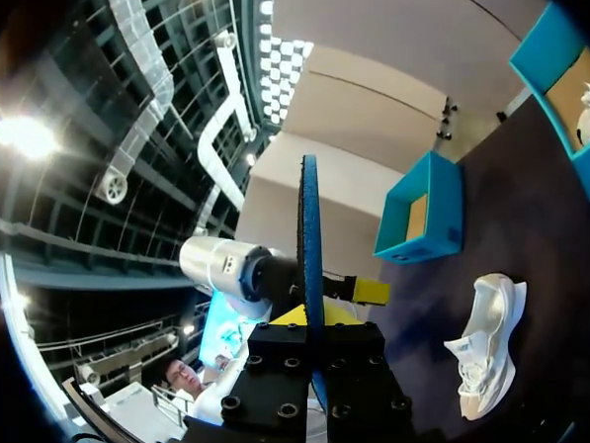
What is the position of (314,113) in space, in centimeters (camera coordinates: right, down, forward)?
(19.6, -121.5, 210.7)

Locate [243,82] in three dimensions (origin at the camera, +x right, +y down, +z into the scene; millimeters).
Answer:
(-1748, -4385, 5418)

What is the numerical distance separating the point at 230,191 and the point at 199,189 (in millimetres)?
1088

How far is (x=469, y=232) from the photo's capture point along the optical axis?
1.374 feet

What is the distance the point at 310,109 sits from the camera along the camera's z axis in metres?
2.10

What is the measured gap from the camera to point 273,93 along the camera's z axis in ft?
18.75

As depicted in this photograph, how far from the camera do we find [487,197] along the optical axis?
1.212 feet

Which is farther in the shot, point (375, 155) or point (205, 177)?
point (205, 177)

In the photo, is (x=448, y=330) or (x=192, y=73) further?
(x=192, y=73)

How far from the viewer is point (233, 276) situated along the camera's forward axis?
30.0 cm

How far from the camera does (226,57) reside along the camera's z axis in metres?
4.13

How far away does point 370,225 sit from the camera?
1845 millimetres

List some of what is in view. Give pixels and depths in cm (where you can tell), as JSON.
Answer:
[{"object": "shoe", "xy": [486, 344]}, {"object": "insole", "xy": [310, 231], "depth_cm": 9.7}]

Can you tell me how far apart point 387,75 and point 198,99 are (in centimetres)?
491.5

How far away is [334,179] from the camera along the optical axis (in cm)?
195.1

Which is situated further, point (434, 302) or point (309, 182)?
point (434, 302)

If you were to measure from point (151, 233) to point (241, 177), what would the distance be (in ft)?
11.98

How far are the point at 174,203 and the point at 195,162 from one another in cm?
135.5
